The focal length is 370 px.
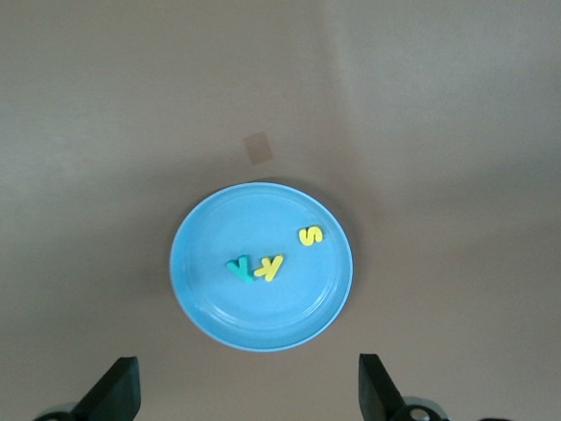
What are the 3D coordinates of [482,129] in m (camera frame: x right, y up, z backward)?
(0.207, 0.082, -0.383)

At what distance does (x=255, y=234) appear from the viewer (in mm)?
410

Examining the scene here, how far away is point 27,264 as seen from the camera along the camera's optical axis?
427mm

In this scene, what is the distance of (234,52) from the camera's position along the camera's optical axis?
1.206ft

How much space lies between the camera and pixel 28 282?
17.04 inches

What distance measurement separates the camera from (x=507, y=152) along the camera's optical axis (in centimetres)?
38.8

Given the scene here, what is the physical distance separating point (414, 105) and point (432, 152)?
0.171 feet

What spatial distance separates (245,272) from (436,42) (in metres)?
0.30

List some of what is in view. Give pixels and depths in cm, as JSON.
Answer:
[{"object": "counter", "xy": [80, 131], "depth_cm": 38.8}, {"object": "blue plate", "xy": [262, 318], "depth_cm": 43.4}]

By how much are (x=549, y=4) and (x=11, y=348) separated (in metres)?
0.70

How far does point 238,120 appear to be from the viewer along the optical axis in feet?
1.26

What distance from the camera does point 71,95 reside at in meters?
0.38

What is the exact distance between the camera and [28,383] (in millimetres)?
469

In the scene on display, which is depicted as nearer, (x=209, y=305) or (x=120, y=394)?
(x=120, y=394)

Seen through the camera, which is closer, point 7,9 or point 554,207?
point 7,9

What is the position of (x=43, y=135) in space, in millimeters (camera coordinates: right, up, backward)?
(-251, 79, -390)

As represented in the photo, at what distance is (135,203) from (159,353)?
0.19 meters

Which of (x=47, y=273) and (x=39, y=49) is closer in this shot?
(x=39, y=49)
